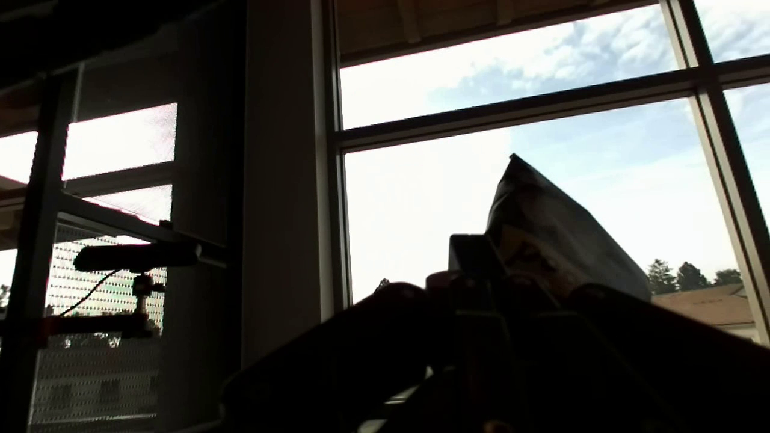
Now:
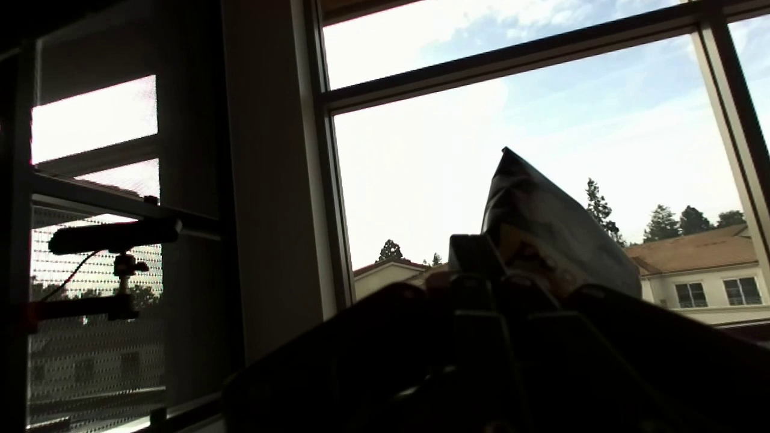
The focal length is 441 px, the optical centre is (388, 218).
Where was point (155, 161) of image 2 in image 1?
[169, 187]
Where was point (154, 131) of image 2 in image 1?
[171, 158]
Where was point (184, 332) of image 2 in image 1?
[184, 358]
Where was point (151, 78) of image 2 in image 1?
[173, 106]
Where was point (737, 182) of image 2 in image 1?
[733, 240]
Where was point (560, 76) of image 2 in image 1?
[564, 129]
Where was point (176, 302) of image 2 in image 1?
[176, 327]
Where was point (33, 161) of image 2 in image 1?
[63, 178]
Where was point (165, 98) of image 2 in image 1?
[185, 127]
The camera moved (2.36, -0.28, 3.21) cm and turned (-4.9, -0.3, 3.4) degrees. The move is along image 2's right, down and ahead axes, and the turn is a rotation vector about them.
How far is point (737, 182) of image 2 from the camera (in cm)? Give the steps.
In image 1: (733, 240)
Lens distortion: small
Corrected for the turn = (733, 240) rotated by (4.9, 0.3, -3.4) degrees = (737, 182)
Disparity in x = 737 - 737 = 0 px, too small to triangulate
Depth ≈ 130.3 cm
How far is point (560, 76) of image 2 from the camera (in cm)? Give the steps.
In image 1: (564, 129)
Lens distortion: small
Corrected for the turn = (564, 129) rotated by (4.9, 0.3, -3.4) degrees = (564, 78)
Disparity in x = 564 - 560 = 4 px, too small to triangulate
Depth ≈ 146.4 cm
